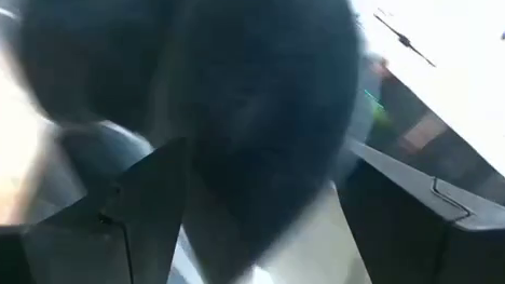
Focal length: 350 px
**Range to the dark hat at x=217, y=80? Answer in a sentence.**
It's roughly 4 inches from the lens.

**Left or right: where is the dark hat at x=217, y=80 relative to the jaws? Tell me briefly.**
Left, that's it.

